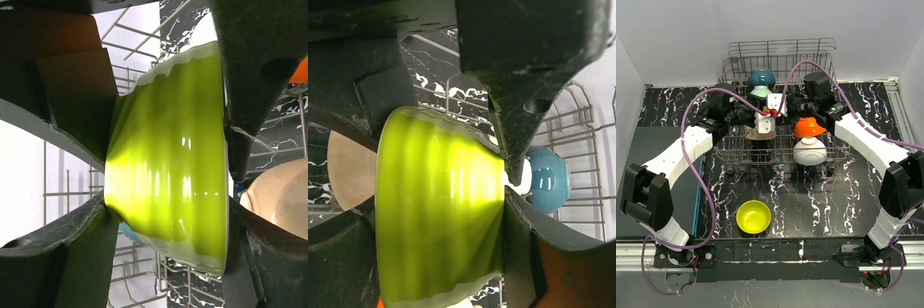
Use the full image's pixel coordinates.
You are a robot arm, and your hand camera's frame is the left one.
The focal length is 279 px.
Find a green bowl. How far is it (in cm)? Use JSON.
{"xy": [173, 141], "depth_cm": 9.5}
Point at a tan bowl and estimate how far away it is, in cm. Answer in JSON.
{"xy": [304, 201], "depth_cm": 19.4}
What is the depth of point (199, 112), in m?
0.09
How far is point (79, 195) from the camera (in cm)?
48.5
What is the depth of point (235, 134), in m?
0.09
